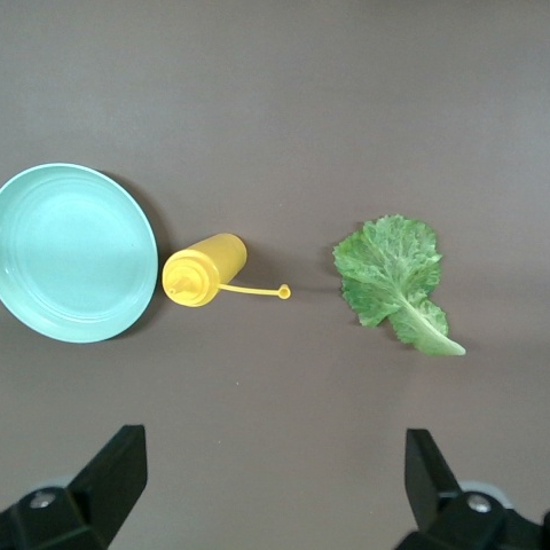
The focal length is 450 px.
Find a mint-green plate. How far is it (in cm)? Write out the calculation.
Pixel: (70, 257)
Opposite edges: (3, 186), (136, 319)
Apparent span = √((136 - 3)² + (319 - 186)²) = 188 px
Real span ≈ 19.9 cm
Depth = focal length · real span / apparent span = 450 · 19.9 / 188 = 47.6 cm
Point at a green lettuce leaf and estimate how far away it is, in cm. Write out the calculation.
Pixel: (386, 262)
Opposite edges: (378, 221), (409, 343)
Apparent span = √((409 - 378)² + (343 - 221)²) = 126 px
Real span ≈ 13.8 cm
Depth = focal length · real span / apparent span = 450 · 13.8 / 126 = 49.3 cm
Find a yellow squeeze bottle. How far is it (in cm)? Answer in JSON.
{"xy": [199, 269], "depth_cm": 35.2}
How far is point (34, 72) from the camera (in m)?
0.47
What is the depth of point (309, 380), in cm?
52.5
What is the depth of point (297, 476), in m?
0.55
